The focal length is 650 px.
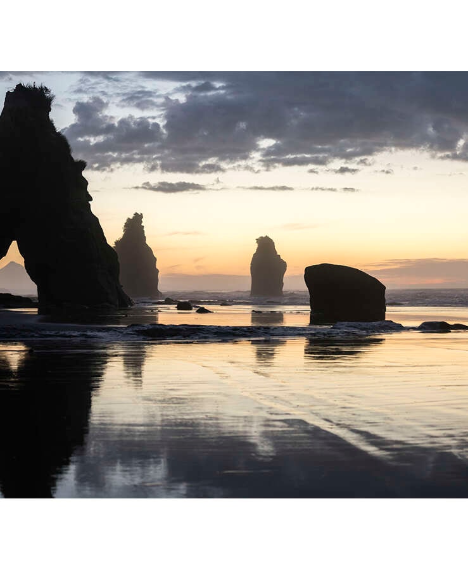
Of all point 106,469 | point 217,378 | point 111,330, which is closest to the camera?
point 106,469

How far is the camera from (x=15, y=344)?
21.5 meters

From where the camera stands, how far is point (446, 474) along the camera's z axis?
658cm

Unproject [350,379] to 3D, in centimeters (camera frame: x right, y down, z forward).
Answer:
(248, 202, 1379)

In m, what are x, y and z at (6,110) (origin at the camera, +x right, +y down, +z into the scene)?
(-23.82, -18.28, 67.75)

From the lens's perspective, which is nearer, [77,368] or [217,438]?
[217,438]

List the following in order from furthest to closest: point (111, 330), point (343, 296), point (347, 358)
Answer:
point (343, 296) > point (111, 330) > point (347, 358)

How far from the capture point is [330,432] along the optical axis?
8.52 m

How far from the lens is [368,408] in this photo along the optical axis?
10281 mm

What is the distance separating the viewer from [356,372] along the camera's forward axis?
15.0 meters

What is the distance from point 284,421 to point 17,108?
6639cm

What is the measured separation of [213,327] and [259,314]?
23707mm

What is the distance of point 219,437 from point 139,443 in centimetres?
102

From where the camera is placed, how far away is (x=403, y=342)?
82.5 ft

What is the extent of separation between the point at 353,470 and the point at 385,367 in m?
9.96

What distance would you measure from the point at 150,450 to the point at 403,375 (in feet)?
28.6

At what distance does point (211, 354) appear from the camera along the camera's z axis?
1939 cm

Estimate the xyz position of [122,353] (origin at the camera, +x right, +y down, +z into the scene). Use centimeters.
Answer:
(-330, 202, 1914)

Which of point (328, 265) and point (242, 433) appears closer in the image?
point (242, 433)

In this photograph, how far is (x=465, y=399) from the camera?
11266 mm

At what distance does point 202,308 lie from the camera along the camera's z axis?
184 feet

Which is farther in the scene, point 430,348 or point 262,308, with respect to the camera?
point 262,308

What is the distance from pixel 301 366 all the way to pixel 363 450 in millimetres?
8855
